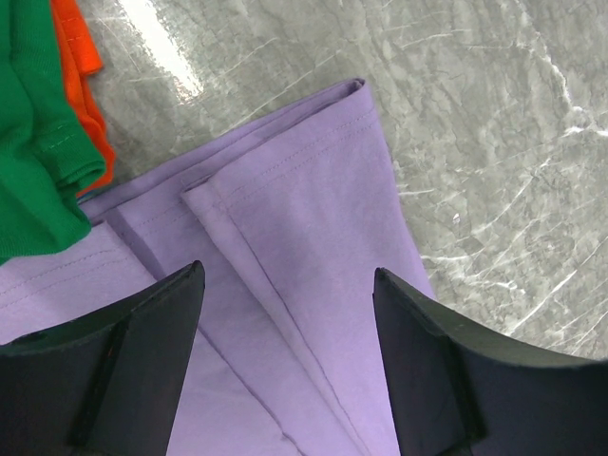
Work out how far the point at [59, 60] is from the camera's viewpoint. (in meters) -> 0.130 m
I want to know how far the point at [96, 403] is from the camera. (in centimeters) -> 7.4 cm
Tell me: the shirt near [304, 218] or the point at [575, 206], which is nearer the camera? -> The shirt near [304, 218]
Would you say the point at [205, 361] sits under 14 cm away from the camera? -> No
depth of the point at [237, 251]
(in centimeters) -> 20.5 cm
